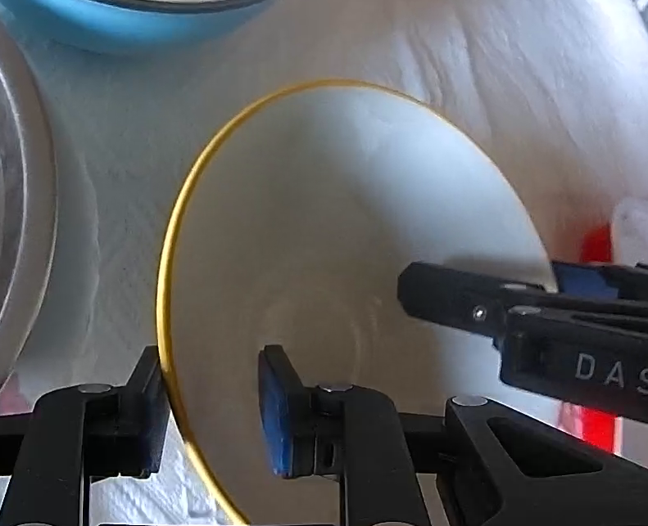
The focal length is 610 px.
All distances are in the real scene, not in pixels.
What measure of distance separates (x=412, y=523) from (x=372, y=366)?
138 millimetres

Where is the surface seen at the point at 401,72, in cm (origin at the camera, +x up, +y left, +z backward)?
(9.7, -4.2, -30.5)

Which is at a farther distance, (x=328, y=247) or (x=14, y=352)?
(x=328, y=247)

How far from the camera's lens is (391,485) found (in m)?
0.076

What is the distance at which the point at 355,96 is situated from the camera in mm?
179

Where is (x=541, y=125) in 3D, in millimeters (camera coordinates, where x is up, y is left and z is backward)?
(80, -135, -351)

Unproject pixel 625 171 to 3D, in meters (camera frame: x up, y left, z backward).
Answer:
(0.057, -0.208, -0.379)

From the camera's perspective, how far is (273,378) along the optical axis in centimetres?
12.2

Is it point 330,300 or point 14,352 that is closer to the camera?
point 14,352

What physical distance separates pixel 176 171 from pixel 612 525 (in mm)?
203

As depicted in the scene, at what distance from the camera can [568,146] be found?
1.174ft

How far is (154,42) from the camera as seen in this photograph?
18.6cm

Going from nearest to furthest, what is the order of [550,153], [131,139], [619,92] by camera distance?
[131,139], [550,153], [619,92]

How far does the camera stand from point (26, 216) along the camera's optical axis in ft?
0.482

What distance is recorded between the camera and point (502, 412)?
0.096m

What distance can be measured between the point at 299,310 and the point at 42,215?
0.276 ft

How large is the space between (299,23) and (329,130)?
12.6cm

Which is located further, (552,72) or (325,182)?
(552,72)

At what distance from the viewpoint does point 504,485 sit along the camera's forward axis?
0.243 feet

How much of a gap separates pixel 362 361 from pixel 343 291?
0.082ft

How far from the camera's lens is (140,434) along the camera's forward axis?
95 mm

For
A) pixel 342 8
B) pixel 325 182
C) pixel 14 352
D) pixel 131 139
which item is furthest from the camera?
pixel 342 8

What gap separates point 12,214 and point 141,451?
0.086m
